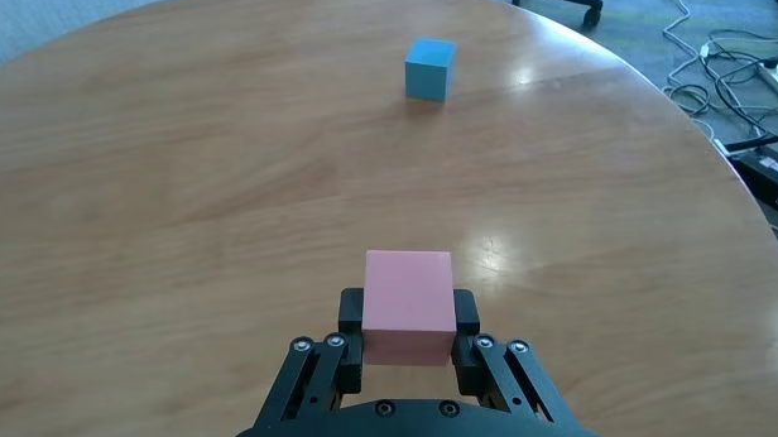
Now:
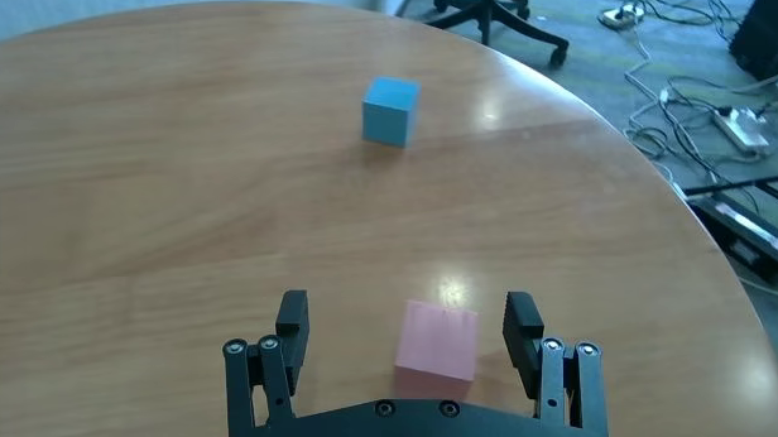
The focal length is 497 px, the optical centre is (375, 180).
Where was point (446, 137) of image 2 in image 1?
[482, 90]
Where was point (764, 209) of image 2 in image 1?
out of view
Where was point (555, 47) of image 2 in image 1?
[588, 8]
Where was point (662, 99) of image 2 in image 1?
[702, 54]
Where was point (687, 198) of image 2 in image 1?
[729, 154]
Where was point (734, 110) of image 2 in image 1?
out of view
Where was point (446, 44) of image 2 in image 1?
[477, 7]
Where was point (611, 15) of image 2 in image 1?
out of view
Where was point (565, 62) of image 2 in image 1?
[599, 22]
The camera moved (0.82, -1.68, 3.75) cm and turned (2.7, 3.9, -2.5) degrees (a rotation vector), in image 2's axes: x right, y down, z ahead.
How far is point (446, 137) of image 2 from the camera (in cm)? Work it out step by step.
Match in image 1: (482, 90)
Lens distortion: small
Corrected for the turn = (482, 90) rotated by (-2.7, -3.9, 2.5) degrees = (450, 119)
Disparity in y = 119 - 137 = -18 px
Pixels from centre = 119 - 180 = -61 px
Depth = (focal length * move down - pixels from centre * move ahead) / disparity = (497 * (-1.68) - (-61) * 3.75) / (-18) = (-834.96 - (-228.75)) / (-18) = -606.21 / (-18) = 33.7 cm
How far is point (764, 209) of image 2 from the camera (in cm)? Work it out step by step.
Match in image 1: out of view, so can't triangulate
Depth ≈ 136.2 cm
